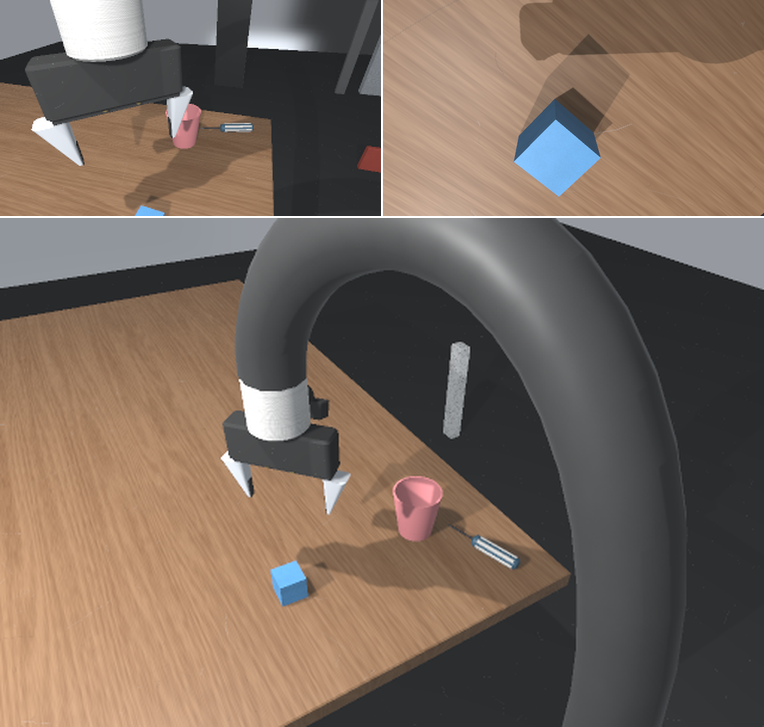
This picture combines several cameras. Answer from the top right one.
(1) Please report the distance between the lens and the point at (550,81). Answer in a sentence.
Solution: The range from the camera to the point at (550,81) is 9.4 inches.
(2) So how far away from us is the point at (592,117) in this picture? Answer in a sentence.
Solution: The point at (592,117) has a depth from the camera of 9.8 inches.
(3) Give me the range from the camera to the block at (556,148). Answer in a sentence.
Solution: The block at (556,148) appears at a camera distance of 8.4 inches.
(4) How far is the point at (535,208) from me, looking through this camera? Answer in a sentence.
Solution: In camera coordinates, the point at (535,208) has a depth of 10.7 inches.
(5) what is distance between the point at (550,81) and the block at (556,148)
Answer in a sentence.
Solution: The segment joining the point at (550,81) and the block at (556,148) has a length of 2.0 inches.
